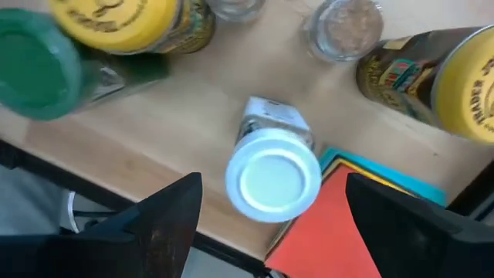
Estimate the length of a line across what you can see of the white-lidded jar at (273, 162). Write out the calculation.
Actual span: about 4.3 cm
Edges: (234, 151), (321, 177)
Span in pixels = sqrt((321 - 234)^2 + (177 - 151)^2) = 91 px
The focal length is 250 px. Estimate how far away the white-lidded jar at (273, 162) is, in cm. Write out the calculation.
Depth = focal length * actual span / span in pixels = 250 * 4.3 / 91 = 11.8 cm
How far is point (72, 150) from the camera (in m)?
0.233
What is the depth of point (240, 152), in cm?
11.3
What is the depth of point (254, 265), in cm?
27.1
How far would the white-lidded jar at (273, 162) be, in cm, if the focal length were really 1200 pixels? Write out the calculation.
Depth = focal length * actual span / span in pixels = 1200 * 4.3 / 91 = 56.7 cm
